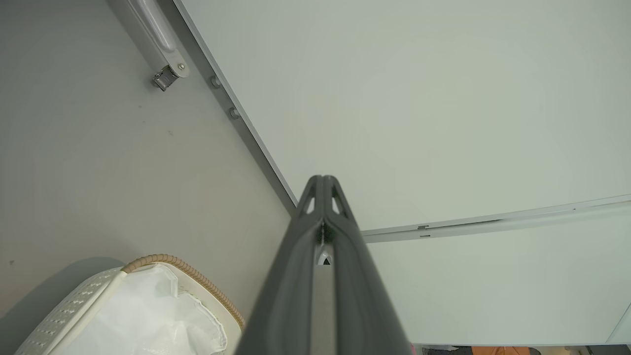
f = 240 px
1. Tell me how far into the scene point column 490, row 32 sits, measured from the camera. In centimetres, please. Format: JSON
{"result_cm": 44.2}
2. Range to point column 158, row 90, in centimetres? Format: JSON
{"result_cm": 51.9}
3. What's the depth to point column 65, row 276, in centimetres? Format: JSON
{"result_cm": 32.2}
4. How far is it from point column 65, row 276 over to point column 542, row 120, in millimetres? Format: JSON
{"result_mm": 907}
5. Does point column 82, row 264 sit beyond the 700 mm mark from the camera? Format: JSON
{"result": false}
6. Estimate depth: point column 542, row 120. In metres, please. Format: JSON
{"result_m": 0.513}
